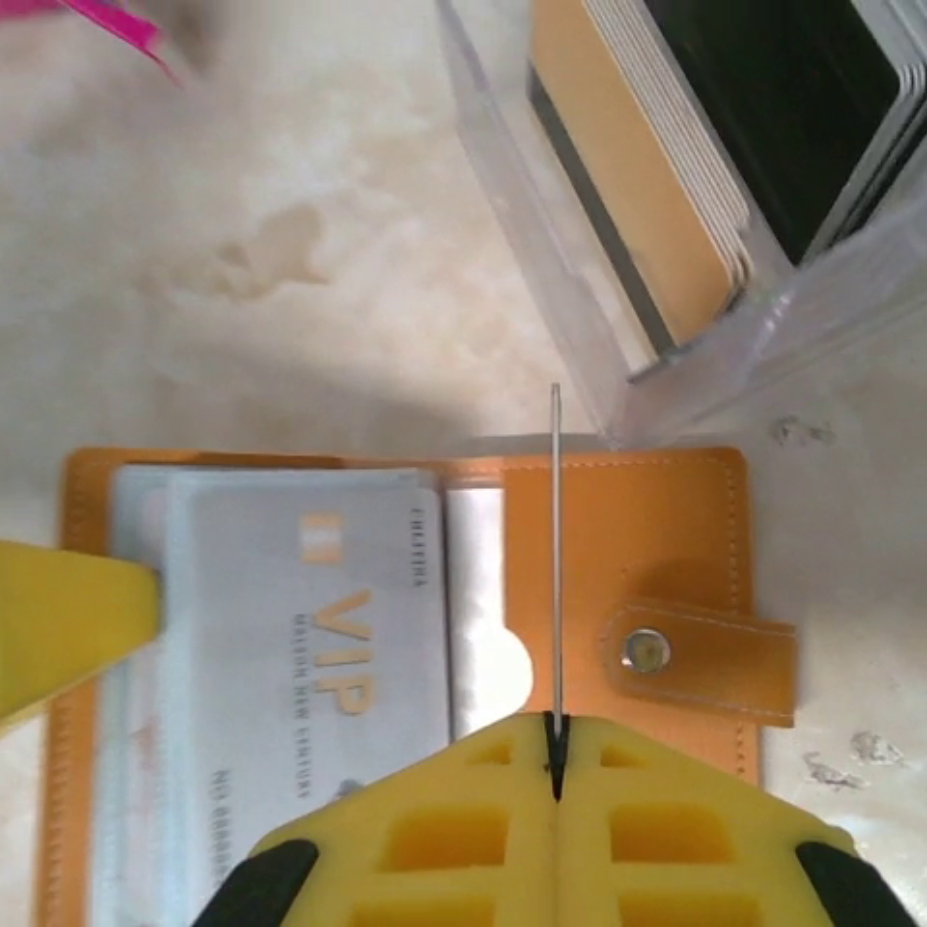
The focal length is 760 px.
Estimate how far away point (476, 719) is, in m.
0.189
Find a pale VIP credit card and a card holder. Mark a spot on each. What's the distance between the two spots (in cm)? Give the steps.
Pale VIP credit card: pixel (306, 665), depth ≈ 16.4 cm
Card holder: pixel (657, 520), depth ≈ 17.7 cm
Gap in the image plane ≈ 8.3 cm
Depth gap = 17.7 − 16.4 = 1.3 cm
Straight-line distance = √(gap in the image plane² + depth gap²) = √(8.3² + 1.3²) = 8.4 cm
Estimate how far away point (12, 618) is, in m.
0.133
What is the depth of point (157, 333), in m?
0.245
